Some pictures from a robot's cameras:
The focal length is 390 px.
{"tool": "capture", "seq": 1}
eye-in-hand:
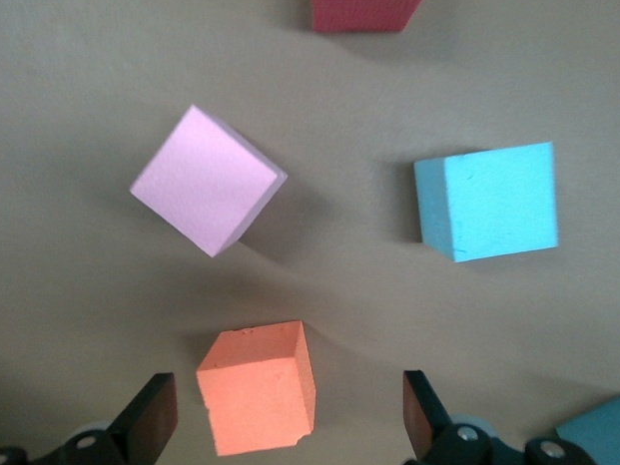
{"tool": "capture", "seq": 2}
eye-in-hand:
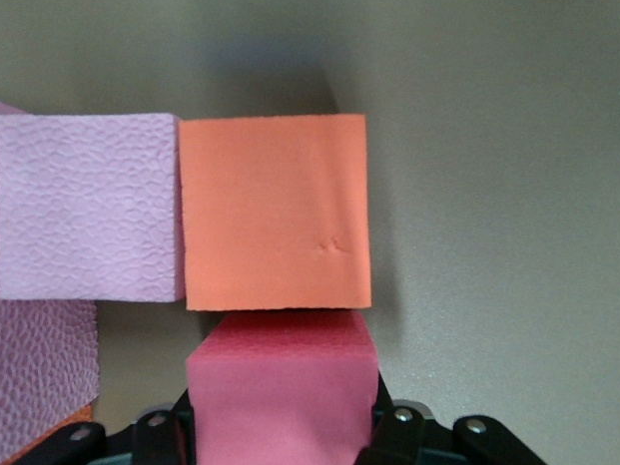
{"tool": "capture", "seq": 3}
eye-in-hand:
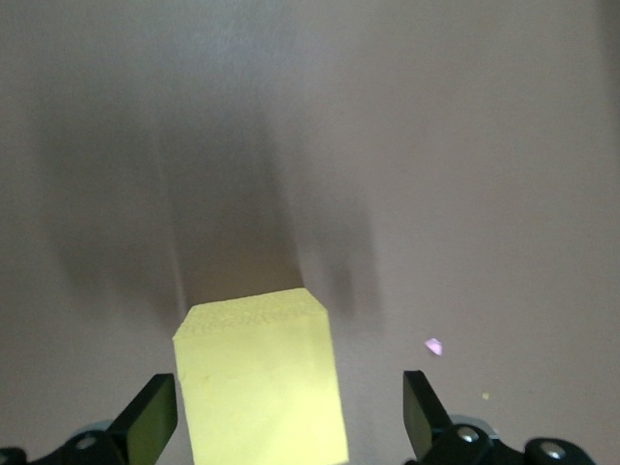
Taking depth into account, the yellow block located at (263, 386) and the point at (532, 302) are 6.8in apart.
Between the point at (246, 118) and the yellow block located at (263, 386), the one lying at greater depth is the point at (246, 118).
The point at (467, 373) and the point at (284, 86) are 7.5in apart.
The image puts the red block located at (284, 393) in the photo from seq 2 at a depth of 4.5in.
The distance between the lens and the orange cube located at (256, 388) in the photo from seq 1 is 8.9in.
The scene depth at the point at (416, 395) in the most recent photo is 5.1in.
